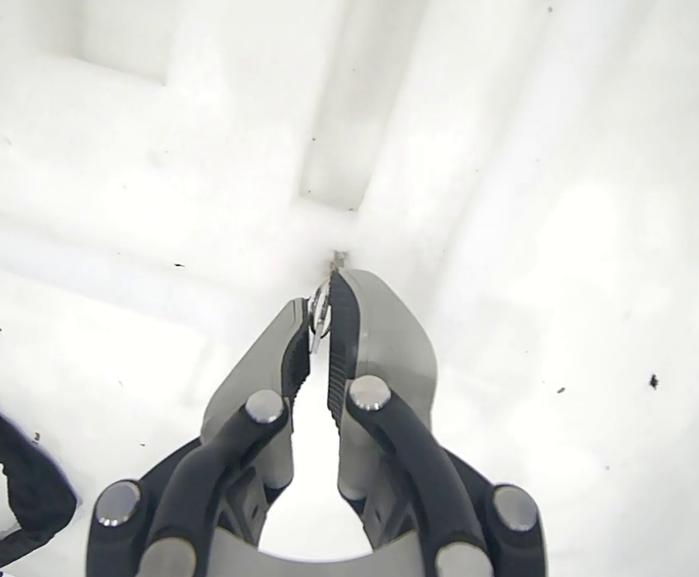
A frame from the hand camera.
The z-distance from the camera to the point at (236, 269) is 17.7 centimeters.
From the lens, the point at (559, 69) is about 13.5 centimeters away.
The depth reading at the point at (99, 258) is 18.0 centimeters.
